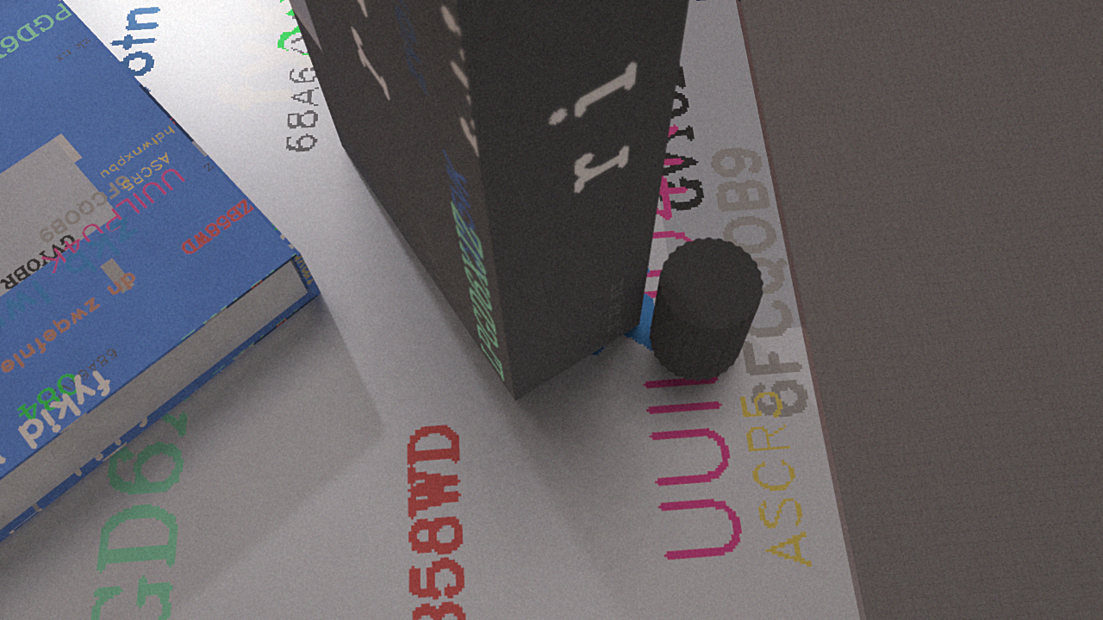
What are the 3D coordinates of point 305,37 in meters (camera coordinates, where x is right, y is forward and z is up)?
(-0.057, 0.227, 0.063)

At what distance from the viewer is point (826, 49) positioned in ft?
4.12

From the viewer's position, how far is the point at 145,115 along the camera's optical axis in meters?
0.25

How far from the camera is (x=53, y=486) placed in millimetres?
231

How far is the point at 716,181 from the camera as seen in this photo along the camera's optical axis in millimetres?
265

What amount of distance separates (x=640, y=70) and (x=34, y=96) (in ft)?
0.59

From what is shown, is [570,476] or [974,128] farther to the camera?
[974,128]

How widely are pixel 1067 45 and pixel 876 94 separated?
10.26 inches

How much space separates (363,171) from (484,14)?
0.15 m

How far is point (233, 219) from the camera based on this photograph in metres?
0.24

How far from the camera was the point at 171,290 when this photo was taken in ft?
0.75

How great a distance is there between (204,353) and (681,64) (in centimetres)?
15.2

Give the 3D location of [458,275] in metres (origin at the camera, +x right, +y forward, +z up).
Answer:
(-0.020, 0.215, 0.008)

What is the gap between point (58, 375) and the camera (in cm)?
22.0

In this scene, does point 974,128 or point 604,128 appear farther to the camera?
point 974,128

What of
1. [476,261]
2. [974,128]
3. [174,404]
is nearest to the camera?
[476,261]

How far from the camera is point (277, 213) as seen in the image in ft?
0.86
